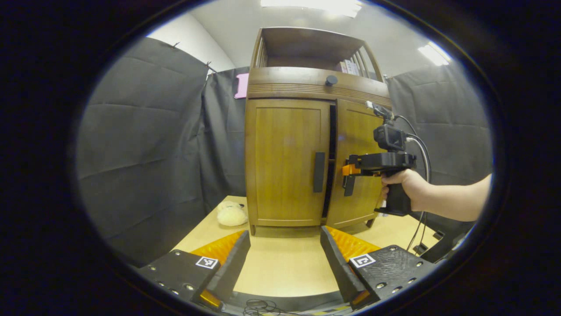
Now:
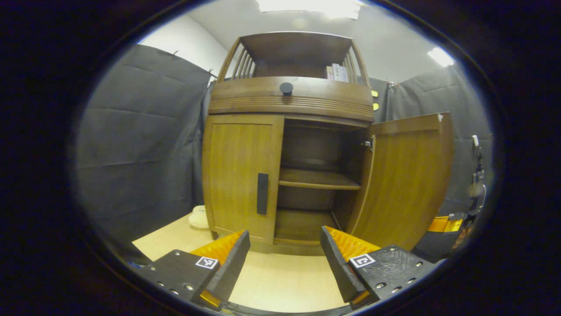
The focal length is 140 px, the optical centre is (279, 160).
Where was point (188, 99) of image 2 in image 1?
[190, 93]
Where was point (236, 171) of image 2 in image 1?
[287, 153]
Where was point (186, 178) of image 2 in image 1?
[195, 175]
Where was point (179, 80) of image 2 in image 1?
[181, 73]
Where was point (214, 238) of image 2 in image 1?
[254, 229]
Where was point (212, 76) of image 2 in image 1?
[210, 69]
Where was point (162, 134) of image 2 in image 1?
[167, 129]
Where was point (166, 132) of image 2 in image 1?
[171, 127]
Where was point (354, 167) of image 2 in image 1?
hidden
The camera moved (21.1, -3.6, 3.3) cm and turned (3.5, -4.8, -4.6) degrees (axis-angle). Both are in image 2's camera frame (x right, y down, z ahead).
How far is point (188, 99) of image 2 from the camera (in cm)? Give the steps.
Match in image 1: (190, 93)
Lens distortion: too large to triangulate
Depth by eye ~ 106.2 cm
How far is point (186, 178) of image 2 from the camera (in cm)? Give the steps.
Match in image 1: (195, 175)
Lens distortion: too large to triangulate
Depth by eye ~ 112.4 cm
